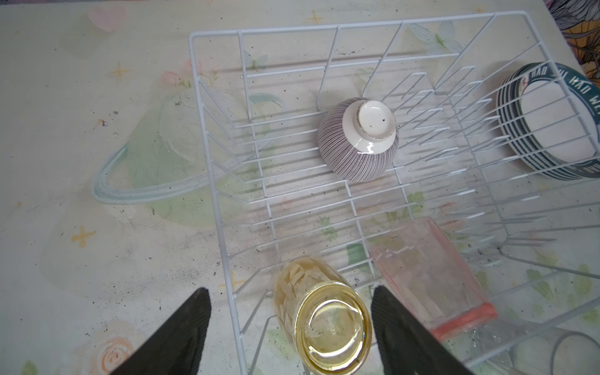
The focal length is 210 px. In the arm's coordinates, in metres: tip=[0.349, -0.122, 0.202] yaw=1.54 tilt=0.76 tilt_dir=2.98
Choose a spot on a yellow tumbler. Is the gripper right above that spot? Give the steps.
Yellow tumbler: at (324, 318)
Going straight down, the gripper lands at: (272, 266)
Error right in the image ≈ 0.036 m
Error up in the image ≈ -0.027 m
Image right, in the arm's axes = (cos(yaw), sin(yaw)) = (cos(1.54), sin(1.54)) = (0.031, 1.000)
Image up, in the arm's axes = (-sin(yaw), cos(yaw)) = (-1.000, 0.031)
Move = error right · image right + error up · image up = 0.036 · (0.031, 1.000) + (-0.027) · (-1.000, 0.031) = (0.028, 0.035) m
New position = tip + move = (0.349, -0.122) + (0.028, 0.035) = (0.377, -0.087) m
Distance to move = √(0.028² + 0.035²) = 0.045 m
Lined up (within 0.02 m)? 0.045 ≥ 0.02, so no
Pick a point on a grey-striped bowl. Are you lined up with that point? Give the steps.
Grey-striped bowl: at (357, 139)
Going straight down, the gripper lands at: (272, 266)
Error right in the image ≈ 0.095 m
Error up in the image ≈ 0.137 m
Image right, in the arm's axes = (cos(yaw), sin(yaw)) = (cos(1.54), sin(1.54)) = (0.031, 1.000)
Image up, in the arm's axes = (-sin(yaw), cos(yaw)) = (-1.000, 0.031)
Move = error right · image right + error up · image up = 0.095 · (0.031, 1.000) + 0.137 · (-1.000, 0.031) = (-0.134, 0.099) m
New position = tip + move = (0.349, -0.122) + (-0.134, 0.099) = (0.215, -0.023) m
Distance to move = √((-0.134)² + 0.099²) = 0.167 m
Lined up (within 0.02 m)? 0.167 ≥ 0.02, so no
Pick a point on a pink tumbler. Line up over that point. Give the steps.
Pink tumbler: at (428, 272)
Going straight down, the gripper lands at: (272, 266)
Error right in the image ≈ 0.141 m
Error up in the image ≈ -0.001 m
Image right, in the arm's axes = (cos(yaw), sin(yaw)) = (cos(1.54), sin(1.54)) = (0.031, 1.000)
Image up, in the arm's axes = (-sin(yaw), cos(yaw)) = (-1.000, 0.031)
Move = error right · image right + error up · image up = 0.141 · (0.031, 1.000) + (-0.001) · (-1.000, 0.031) = (0.005, 0.141) m
New position = tip + move = (0.349, -0.122) + (0.005, 0.141) = (0.354, 0.019) m
Distance to move = √(0.005² + 0.141²) = 0.141 m
Lined up before moving (within 0.02 m)? 0.141 ≥ 0.02, so no
